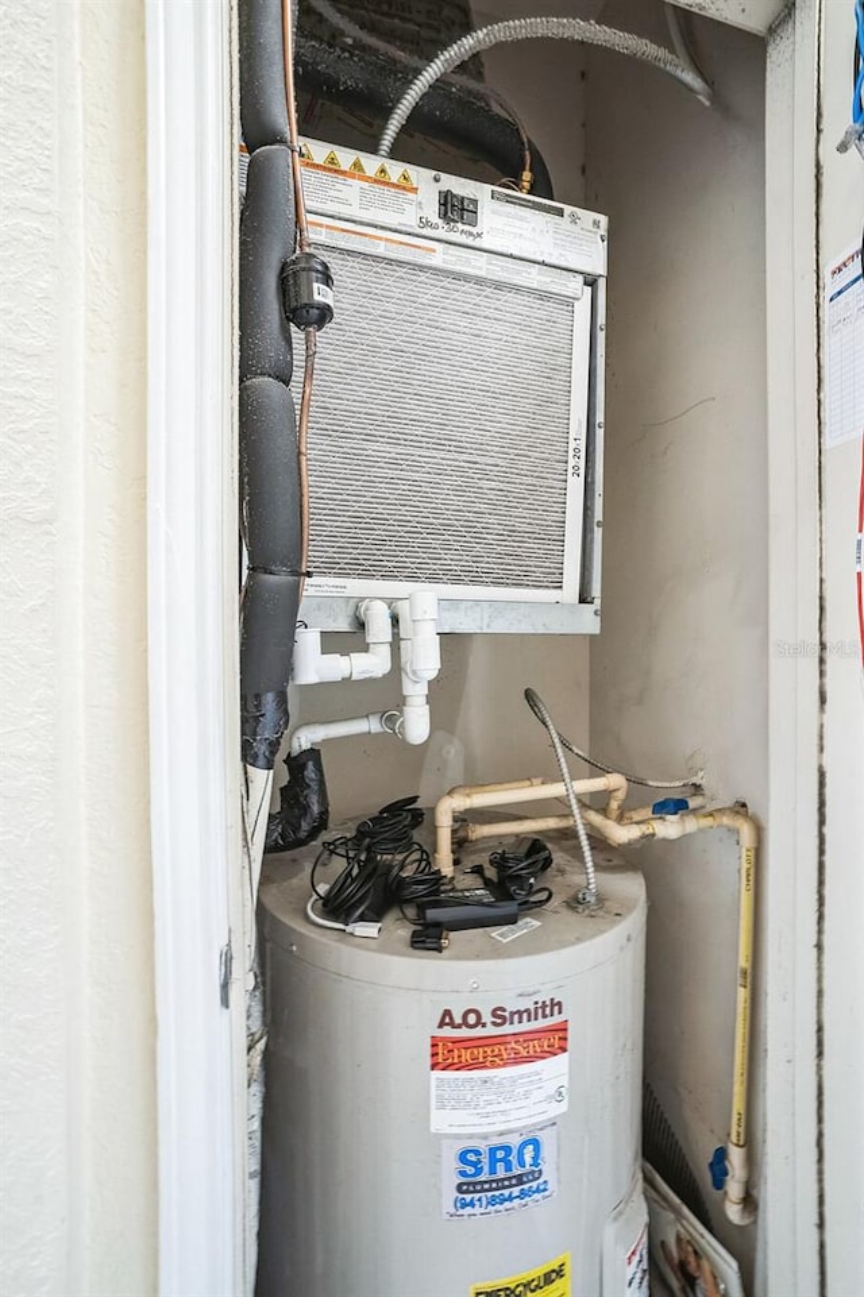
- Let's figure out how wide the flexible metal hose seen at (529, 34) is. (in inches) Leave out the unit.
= 1.0
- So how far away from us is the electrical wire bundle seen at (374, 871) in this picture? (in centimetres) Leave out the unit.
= 100.1
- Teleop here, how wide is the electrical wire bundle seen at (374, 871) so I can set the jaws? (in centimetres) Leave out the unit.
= 12.4
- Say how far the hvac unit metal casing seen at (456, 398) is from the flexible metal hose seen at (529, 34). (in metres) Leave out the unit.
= 0.525
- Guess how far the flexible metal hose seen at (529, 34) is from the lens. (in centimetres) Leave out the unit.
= 111.0
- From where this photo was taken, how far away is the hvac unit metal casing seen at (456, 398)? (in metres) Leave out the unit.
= 1.040
